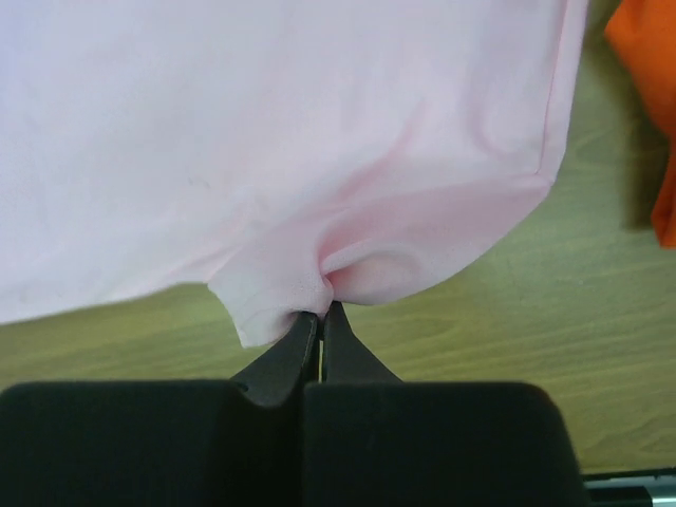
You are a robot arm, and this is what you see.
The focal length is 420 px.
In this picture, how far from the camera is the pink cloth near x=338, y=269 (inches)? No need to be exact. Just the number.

7

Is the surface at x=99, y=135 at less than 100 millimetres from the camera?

nope

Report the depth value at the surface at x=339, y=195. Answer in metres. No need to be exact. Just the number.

0.23

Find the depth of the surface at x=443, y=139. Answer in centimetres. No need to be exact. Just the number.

21

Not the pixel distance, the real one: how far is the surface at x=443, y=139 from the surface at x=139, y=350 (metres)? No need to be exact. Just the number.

0.23

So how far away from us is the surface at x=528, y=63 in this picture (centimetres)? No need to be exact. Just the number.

19

